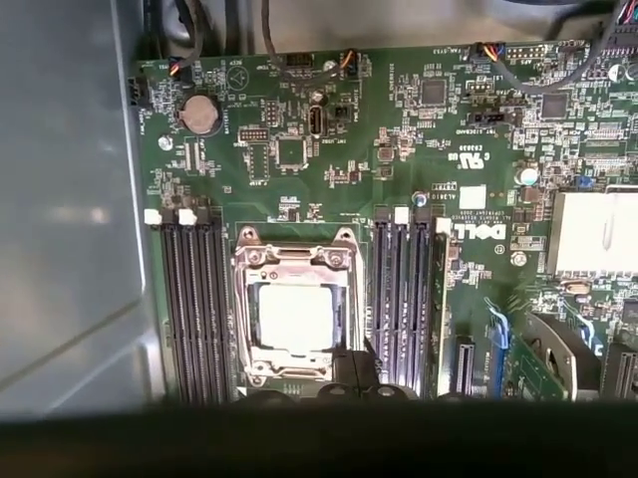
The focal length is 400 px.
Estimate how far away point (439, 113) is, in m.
0.20
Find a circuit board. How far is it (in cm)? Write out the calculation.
Pixel: (413, 153)
Opposite edges: (147, 222), (587, 222)
Span in pixels = 587 - 147 = 440 px
Physical span ~ 22.9 cm
Distance = focal length * physical span / span in pixels = 400 * 22.9 / 440 = 20.8 cm
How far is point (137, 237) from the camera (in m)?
0.23
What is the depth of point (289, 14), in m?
0.21
